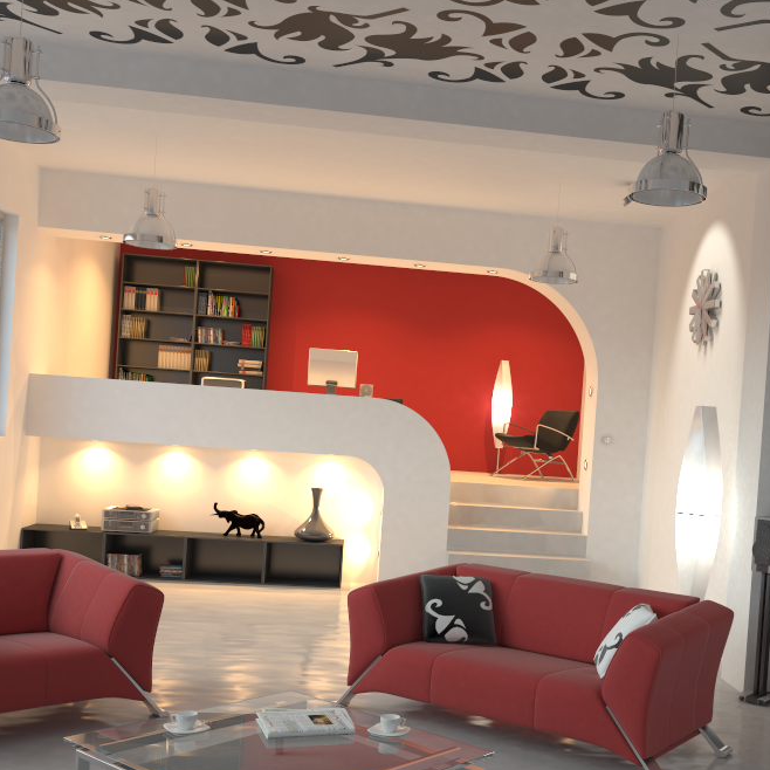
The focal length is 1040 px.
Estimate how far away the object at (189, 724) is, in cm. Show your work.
Endpoints: (164, 729), (207, 723)
Real size ≈ 16.3 cm
Size in pixels = √((207 − 164)² + (729 − 723)²) = 43 px
Distance = focal length × real size ÷ size in pixels = 1040 × 16.3 ÷ 43 = 394.2 cm
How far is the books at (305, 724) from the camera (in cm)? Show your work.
Endpoints: (257, 723), (352, 721)
Real size ≈ 38.1 cm
Size in pixels = √((352 − 257)² + (723 − 721)²) = 95 px
Distance = focal length × real size ÷ size in pixels = 1040 × 38.1 ÷ 95 = 417.1 cm
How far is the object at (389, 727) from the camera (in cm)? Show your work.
Endpoints: (367, 728), (410, 728)
Real size ≈ 17.0 cm
Size in pixels = 410 − 367 = 43 px
Distance = focal length × real size ÷ size in pixels = 1040 × 17.0 ÷ 43 = 411.2 cm
